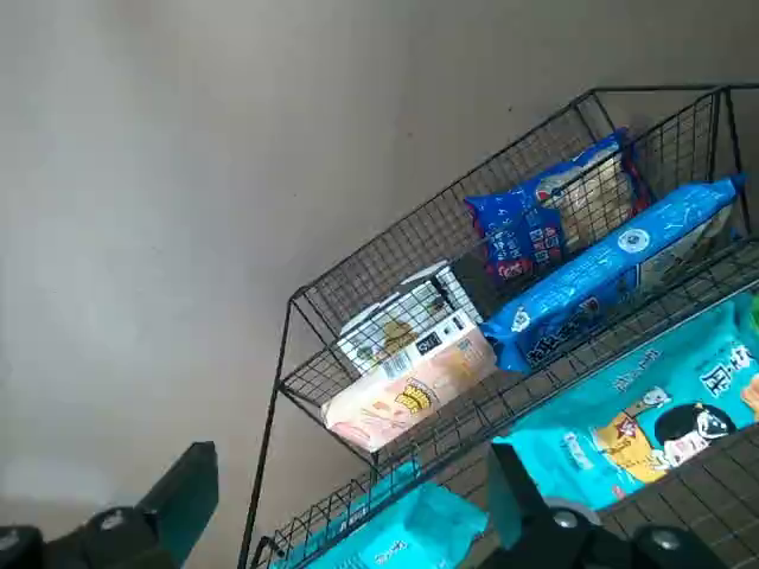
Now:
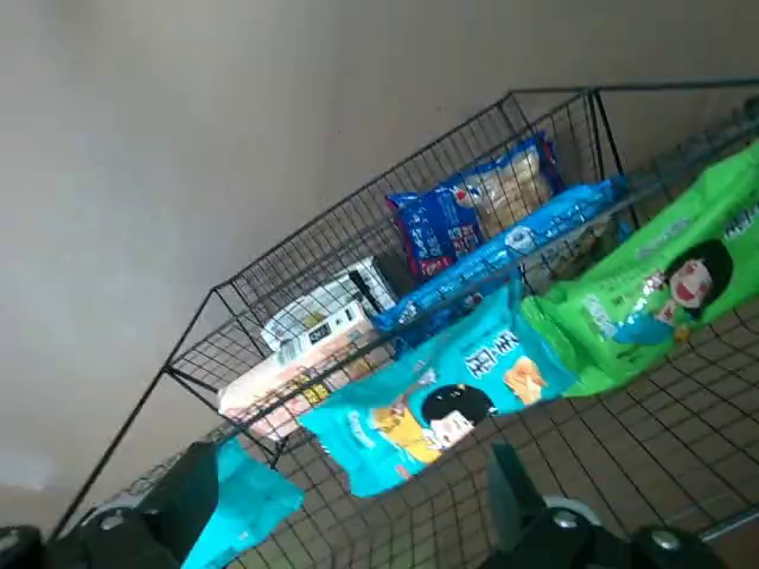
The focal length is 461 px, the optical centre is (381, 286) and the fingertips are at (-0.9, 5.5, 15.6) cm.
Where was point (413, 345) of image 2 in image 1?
[528, 353]
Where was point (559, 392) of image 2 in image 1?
out of view
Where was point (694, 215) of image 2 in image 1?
out of view
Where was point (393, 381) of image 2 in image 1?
[593, 398]
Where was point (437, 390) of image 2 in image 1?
[672, 410]
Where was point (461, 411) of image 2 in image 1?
[700, 431]
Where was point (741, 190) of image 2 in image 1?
out of view
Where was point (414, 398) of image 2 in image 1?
[645, 419]
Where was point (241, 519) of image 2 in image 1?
[437, 547]
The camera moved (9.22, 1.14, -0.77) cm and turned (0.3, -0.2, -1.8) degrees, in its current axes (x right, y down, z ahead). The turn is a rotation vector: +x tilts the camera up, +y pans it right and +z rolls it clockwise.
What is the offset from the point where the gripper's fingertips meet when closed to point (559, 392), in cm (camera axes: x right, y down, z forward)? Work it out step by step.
Same point in image 1: out of view, so can't triangulate
Estimated depth ≈ 20.0 cm
Right of the camera = (x - centre x) · depth / focal length = (559 - 381) · 20.0 / 461 = 7.7 cm
Down from the camera = (y - centre y) · depth / focal length = (392 - 286) · 20.0 / 461 = 4.6 cm
Offset = (right, down, depth) - fingertips = (7.7, 4.6, 20.0) - (-0.9, 5.5, 15.6) = (8.6, -0.9, 4.4) cm
Is that point where the fingertips would close? no
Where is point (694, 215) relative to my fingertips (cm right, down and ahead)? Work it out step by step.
Same point in image 1: out of view, so can't triangulate
Estimated depth ≈ 18.1 cm
Right of the camera ≈ 12.5 cm
Down from the camera ≈ -2.8 cm
Offset = (right, down, depth) - fingertips = (12.5, -2.8, 18.1) - (-0.9, 5.5, 15.6) = (13.4, -8.3, 2.5) cm
Is that point where the fingertips would close? no
